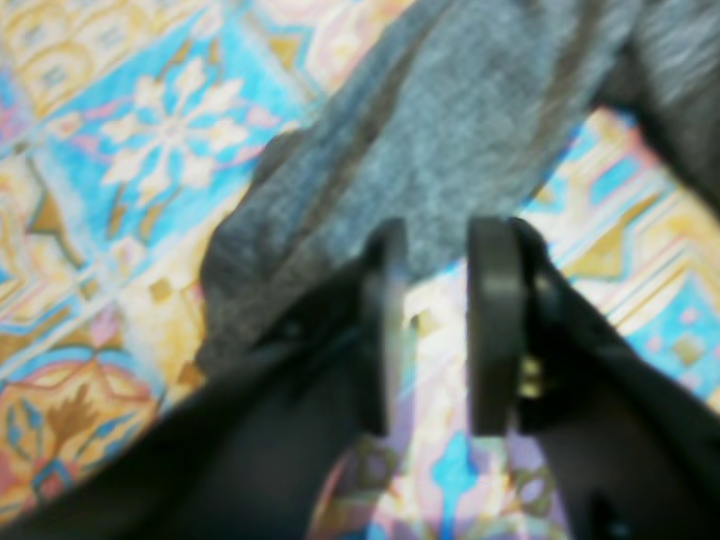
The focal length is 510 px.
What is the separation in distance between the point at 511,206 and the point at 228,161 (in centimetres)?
10.6

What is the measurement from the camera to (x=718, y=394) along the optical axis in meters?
0.126

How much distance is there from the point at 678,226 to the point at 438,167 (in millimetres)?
78

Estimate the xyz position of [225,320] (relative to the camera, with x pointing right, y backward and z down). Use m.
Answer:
(-0.042, -0.175, 0.017)

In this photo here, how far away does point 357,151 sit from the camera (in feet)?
0.544

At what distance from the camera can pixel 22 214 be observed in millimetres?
221

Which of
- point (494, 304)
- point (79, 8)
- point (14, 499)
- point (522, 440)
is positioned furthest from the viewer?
point (79, 8)

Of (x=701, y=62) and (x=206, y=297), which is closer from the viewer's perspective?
(x=701, y=62)

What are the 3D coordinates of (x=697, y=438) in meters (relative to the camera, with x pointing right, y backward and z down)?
(0.040, -0.054, 0.020)

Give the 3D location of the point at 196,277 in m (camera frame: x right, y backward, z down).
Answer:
(-0.054, -0.188, 0.003)

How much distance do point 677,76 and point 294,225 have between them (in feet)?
0.422

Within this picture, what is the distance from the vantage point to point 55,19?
0.254 meters

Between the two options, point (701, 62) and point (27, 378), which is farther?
point (27, 378)

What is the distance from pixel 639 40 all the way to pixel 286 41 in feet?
0.435

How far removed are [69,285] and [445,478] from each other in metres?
0.149

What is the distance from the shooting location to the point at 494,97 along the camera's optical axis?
163mm

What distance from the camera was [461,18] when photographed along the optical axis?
0.161 meters

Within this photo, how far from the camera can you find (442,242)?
0.163m

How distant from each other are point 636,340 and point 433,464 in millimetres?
70

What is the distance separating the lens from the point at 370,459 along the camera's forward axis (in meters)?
0.152

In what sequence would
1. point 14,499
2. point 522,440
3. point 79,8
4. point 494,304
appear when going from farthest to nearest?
point 79,8 > point 14,499 > point 522,440 > point 494,304

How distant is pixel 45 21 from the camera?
25.6cm

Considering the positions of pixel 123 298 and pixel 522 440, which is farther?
pixel 123 298
